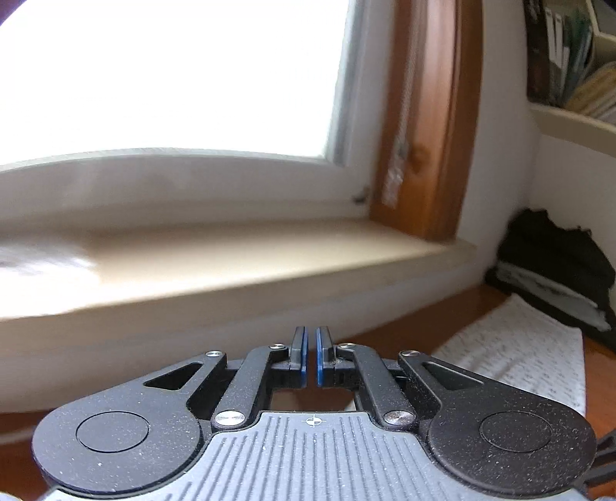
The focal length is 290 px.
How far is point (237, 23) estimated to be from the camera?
0.231 meters

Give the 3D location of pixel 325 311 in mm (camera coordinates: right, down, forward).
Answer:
(10, 49, 290)

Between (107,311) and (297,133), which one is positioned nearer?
(107,311)

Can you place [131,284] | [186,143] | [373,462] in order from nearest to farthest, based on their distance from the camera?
[373,462], [131,284], [186,143]

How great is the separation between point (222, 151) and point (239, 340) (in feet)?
0.630

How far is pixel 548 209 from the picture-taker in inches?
25.53

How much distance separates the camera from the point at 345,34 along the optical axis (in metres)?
0.298

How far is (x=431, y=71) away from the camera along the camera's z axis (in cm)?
29.5

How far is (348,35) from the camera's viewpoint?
0.972 ft

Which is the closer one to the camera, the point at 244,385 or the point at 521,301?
the point at 244,385

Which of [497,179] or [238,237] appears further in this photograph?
[497,179]

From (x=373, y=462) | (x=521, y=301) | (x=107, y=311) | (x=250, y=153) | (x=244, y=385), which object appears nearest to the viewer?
(x=373, y=462)

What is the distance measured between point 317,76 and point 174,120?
18.7 cm

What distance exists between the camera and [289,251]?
0.248 m

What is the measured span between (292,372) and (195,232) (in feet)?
0.686

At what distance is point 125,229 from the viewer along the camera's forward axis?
0.224 meters

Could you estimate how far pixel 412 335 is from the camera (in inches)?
13.81

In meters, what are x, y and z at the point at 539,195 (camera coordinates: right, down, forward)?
(0.691, -0.205, 0.668)

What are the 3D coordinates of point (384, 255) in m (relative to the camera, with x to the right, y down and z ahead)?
(0.069, -0.007, 0.279)

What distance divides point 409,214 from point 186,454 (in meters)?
0.370

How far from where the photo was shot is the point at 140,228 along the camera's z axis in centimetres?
23.4

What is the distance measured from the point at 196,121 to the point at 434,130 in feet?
0.922

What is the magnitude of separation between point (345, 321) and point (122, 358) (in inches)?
9.07
